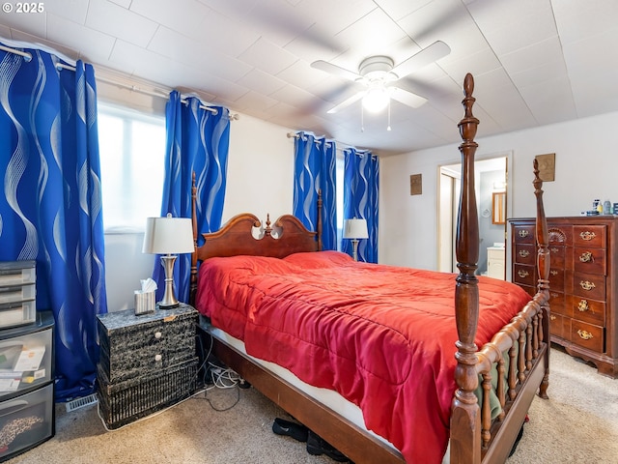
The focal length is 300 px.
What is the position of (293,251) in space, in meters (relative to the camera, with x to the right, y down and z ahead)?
(-0.19, 0.23, 3.50)

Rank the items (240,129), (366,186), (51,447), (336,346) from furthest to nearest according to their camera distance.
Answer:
(366,186)
(240,129)
(51,447)
(336,346)

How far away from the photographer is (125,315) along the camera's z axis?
6.69 ft

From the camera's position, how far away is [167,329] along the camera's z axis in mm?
2018

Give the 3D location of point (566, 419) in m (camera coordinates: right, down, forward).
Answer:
(1.64, 1.19, 1.91)

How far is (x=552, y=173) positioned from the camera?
3396mm

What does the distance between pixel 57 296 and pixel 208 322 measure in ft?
3.42

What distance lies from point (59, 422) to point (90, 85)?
2235mm

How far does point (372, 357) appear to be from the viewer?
1223 mm

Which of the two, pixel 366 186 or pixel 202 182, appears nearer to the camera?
pixel 202 182

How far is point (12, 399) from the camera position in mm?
1553

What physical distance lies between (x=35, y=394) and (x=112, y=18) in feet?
7.09

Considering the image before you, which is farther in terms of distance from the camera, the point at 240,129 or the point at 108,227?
the point at 240,129

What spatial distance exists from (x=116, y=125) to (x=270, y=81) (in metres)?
1.30

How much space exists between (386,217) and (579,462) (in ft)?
12.4

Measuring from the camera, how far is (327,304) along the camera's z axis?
5.24 ft

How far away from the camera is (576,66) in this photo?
219 cm

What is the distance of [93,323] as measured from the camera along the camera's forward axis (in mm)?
2174

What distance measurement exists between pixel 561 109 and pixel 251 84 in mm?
3029

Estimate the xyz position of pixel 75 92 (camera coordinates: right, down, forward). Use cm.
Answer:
(-165, -98, 212)

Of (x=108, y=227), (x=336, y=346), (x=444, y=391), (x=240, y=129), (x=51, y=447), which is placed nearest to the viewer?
(x=444, y=391)

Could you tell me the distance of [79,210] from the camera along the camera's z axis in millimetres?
2129
